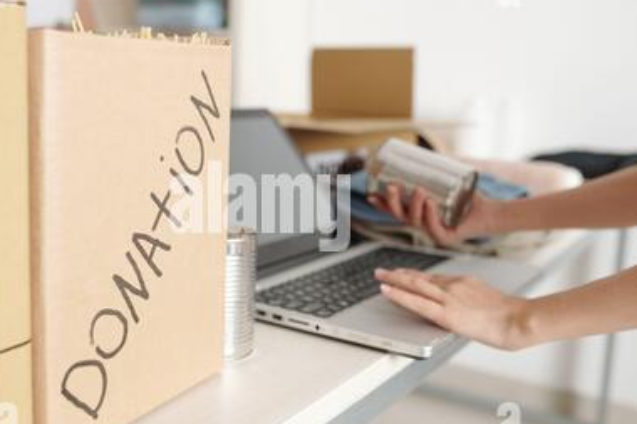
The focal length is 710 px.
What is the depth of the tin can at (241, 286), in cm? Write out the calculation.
Endpoints: (241, 230), (238, 360)
Real size ≈ 11.2 cm
Size in the image = sqrt((241 - 238)^2 + (360 - 230)^2) = 130 px
Distance from the camera = focal length * real size / size in the image = 710 * 11.2 / 130 = 61.2 cm
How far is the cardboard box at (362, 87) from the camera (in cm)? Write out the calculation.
Endpoints: (311, 82), (413, 82)
Real size ≈ 21.1 cm
Size in the image = 413 - 311 = 102 px
Distance from the camera = focal length * real size / size in the image = 710 * 21.1 / 102 = 146.9 cm
